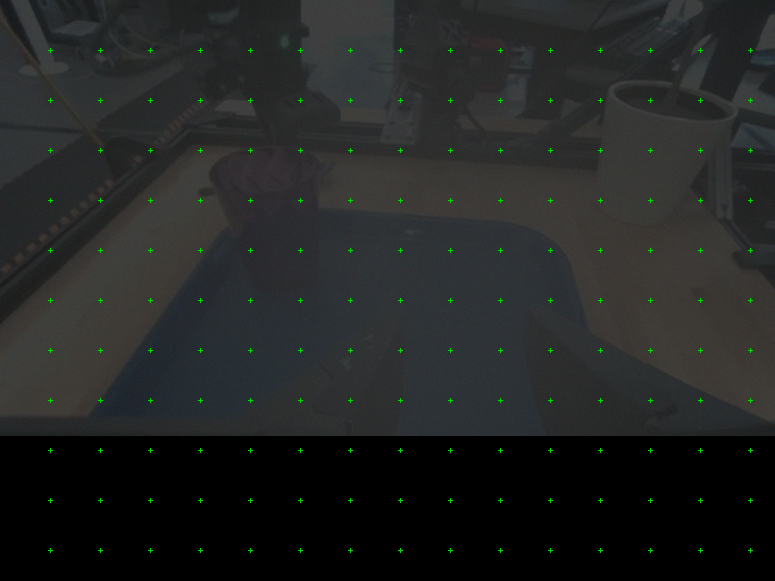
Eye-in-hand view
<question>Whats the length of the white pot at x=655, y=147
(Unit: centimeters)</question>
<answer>15.9</answer>
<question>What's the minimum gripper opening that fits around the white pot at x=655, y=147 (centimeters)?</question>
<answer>10.9</answer>
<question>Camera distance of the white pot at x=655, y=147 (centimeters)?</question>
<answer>46.9</answer>
